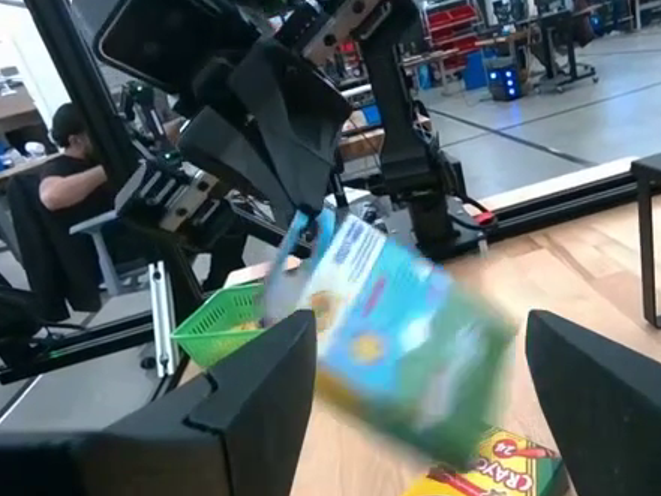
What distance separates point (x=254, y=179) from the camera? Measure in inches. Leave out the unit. 10.0
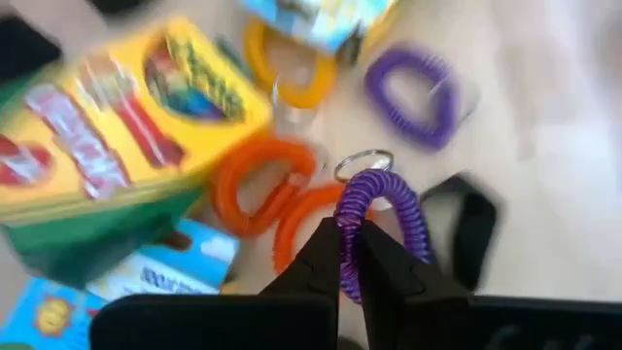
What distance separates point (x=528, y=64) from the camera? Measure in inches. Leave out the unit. 6.3
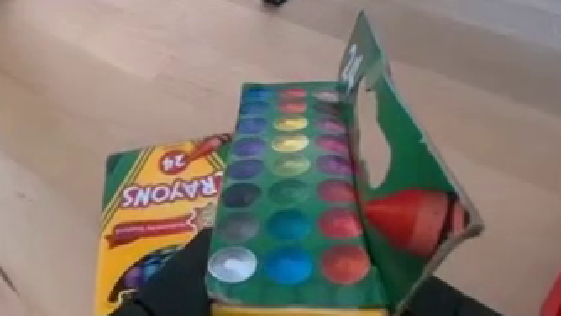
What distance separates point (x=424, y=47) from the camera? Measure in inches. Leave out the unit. 13.5
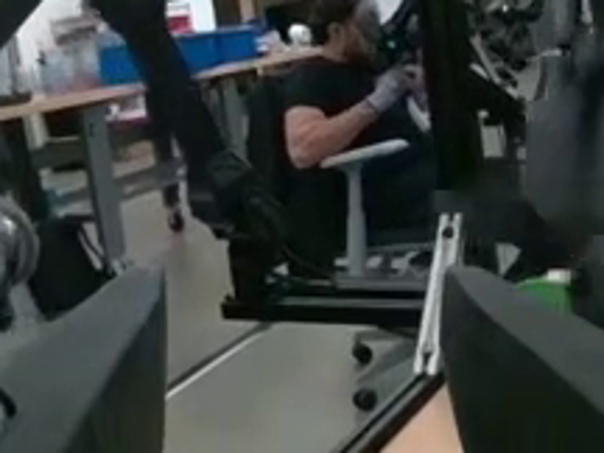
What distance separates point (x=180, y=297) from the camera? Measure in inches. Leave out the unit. 160.0
